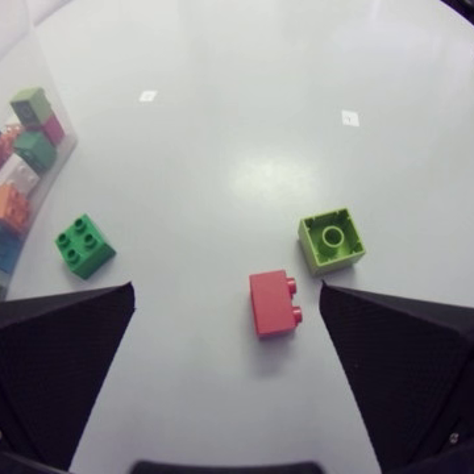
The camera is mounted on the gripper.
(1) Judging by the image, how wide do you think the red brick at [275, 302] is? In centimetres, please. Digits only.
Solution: 2.1
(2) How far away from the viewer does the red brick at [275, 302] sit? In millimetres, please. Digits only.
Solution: 143
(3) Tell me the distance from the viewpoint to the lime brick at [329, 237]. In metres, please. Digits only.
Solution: 0.177
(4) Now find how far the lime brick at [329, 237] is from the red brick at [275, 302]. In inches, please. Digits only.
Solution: 2.4
